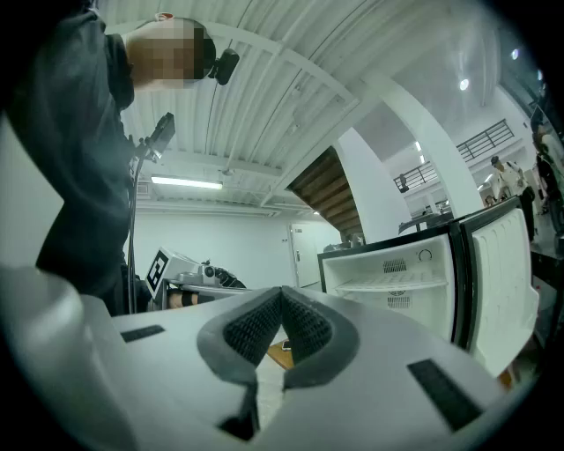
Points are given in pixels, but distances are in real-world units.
pixel (211, 134)–pixel (174, 199) distance:
2.07 meters
pixel (276, 138)–pixel (352, 177) distance:
1.24 meters
pixel (345, 209)–pixel (216, 210) distance:
2.98 meters
less depth (pixel (216, 210) vs pixel (211, 134)):
pixel (211, 134)
